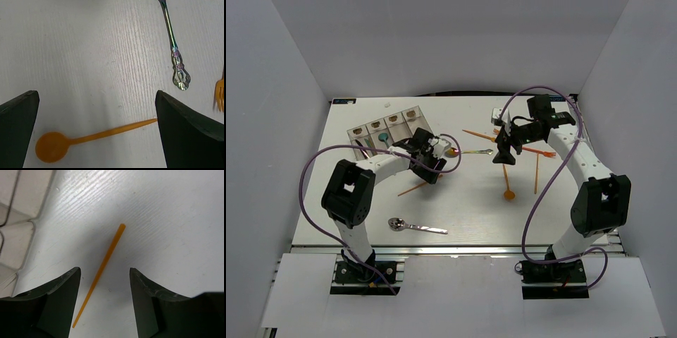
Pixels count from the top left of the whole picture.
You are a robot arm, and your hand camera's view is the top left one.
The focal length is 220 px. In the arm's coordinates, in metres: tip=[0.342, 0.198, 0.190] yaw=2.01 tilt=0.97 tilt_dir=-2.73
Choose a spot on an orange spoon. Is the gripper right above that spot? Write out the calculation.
Orange spoon: pixel (55, 146)
Going straight down, the gripper lands at: (97, 93)
Gap right in the picture: about -0.057 m
Gap up in the picture: about -0.074 m
Picture right, in the arm's axes = (cos(yaw), sin(yaw)) = (cos(2.01), sin(2.01)) = (-0.425, 0.905)
Picture up, in the arm's axes = (-sin(yaw), cos(yaw)) = (-0.905, -0.425)
Move = gap right * picture right + gap up * picture up = -0.057 * (-0.425, 0.905) + (-0.074) * (-0.905, -0.425) = (0.091, -0.020) m
Goal = tip + move = (0.342, 0.198) + (0.091, -0.020) = (0.433, 0.178) m
Length of the move = sqrt(0.091^2 + (-0.020)^2) = 0.093 m
Lined up (within 0.02 m)? 0.093 >= 0.02, so no
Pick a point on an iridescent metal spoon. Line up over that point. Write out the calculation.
Iridescent metal spoon: pixel (168, 18)
Going straight down, the gripper lands at: (97, 93)
Gap right in the picture: about 0.104 m
Gap up in the picture: about 0.113 m
Picture right, in the arm's axes = (cos(yaw), sin(yaw)) = (cos(2.01), sin(2.01)) = (-0.425, 0.905)
Picture up, in the arm's axes = (-sin(yaw), cos(yaw)) = (-0.905, -0.425)
Move = gap right * picture right + gap up * picture up = 0.104 * (-0.425, 0.905) + 0.113 * (-0.905, -0.425) = (-0.146, 0.046) m
Goal = tip + move = (0.342, 0.198) + (-0.146, 0.046) = (0.196, 0.244) m
Length of the move = sqrt((-0.146)^2 + 0.046^2) = 0.153 m
Lined up before moving (within 0.02 m)? 0.153 >= 0.02, so no
